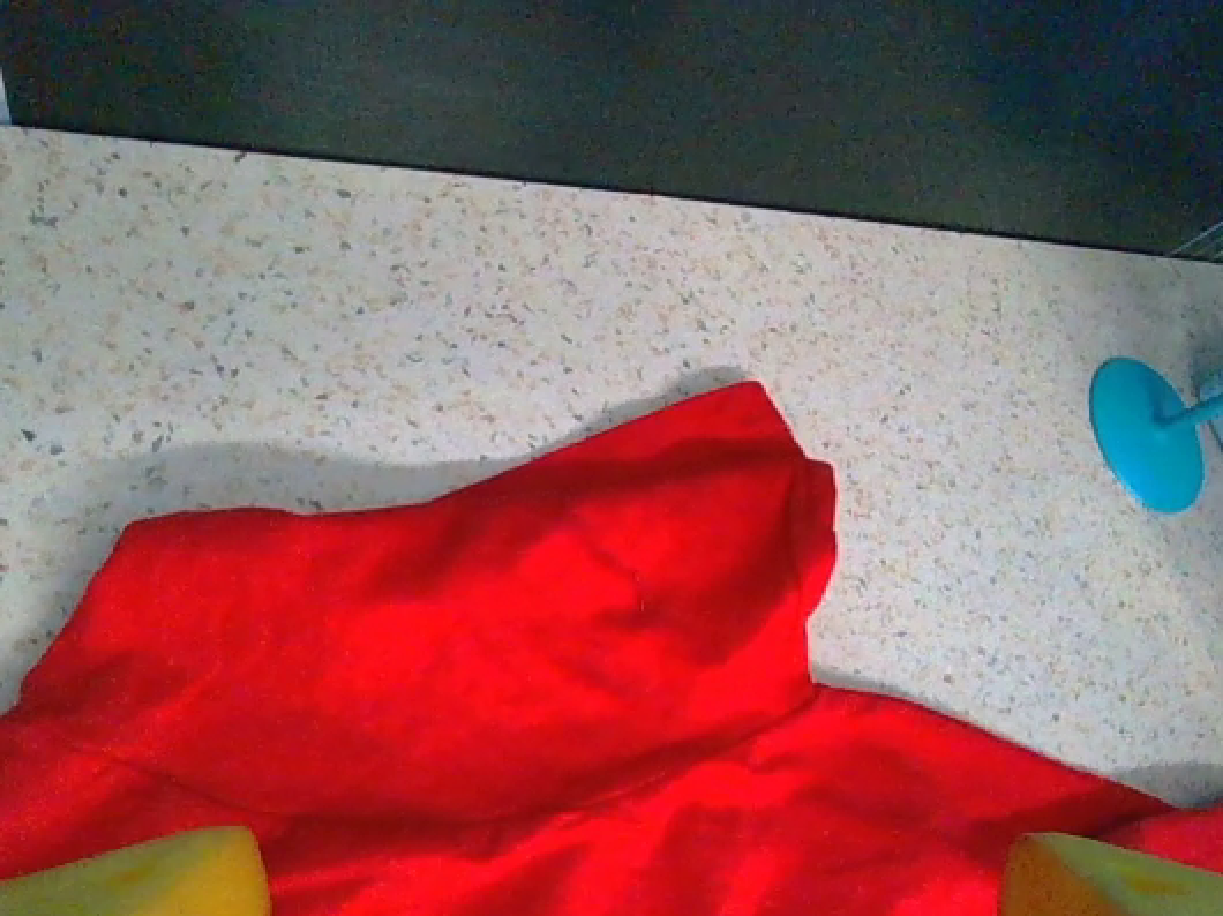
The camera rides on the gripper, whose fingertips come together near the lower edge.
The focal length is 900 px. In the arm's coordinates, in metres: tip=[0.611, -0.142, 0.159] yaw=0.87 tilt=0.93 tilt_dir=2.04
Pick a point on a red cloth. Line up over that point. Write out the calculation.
Red cloth: at (596, 859)
Spot straight below the gripper: (363, 880)
Gap right in the picture ≈ 0.059 m
Gap up in the picture ≈ 0.006 m
Picture right, in the arm's axes = (cos(yaw), sin(yaw)) = (cos(0.87), sin(0.87)) = (0.645, 0.764)
Picture up, in the arm's axes = (-sin(yaw), cos(yaw)) = (-0.764, 0.645)
Move = gap right × picture right + gap up × picture up = 0.059 × (0.645, 0.764) + 0.006 × (-0.764, 0.645) = (0.033, 0.049) m
Goal = tip + move = (0.611, -0.142) + (0.033, 0.049) = (0.644, -0.093) m
Distance to move = √(0.033² + 0.049²) = 0.059 m
Lined up already (within 0.02 m)? 0.059 ≥ 0.02, so no
